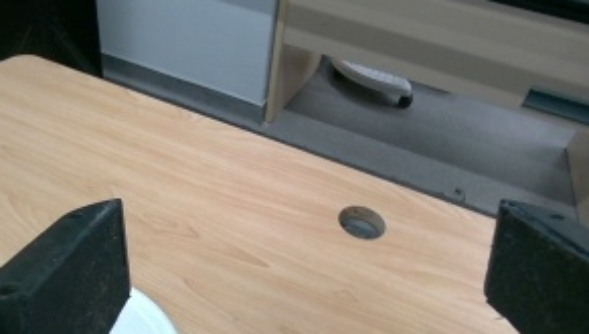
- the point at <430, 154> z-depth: 5.6 ft
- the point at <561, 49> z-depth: 4.0 ft
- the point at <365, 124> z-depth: 5.9 ft
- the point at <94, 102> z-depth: 1.9 ft
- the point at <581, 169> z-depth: 5.5 ft
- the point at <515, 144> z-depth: 6.1 ft
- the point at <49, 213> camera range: 1.3 ft
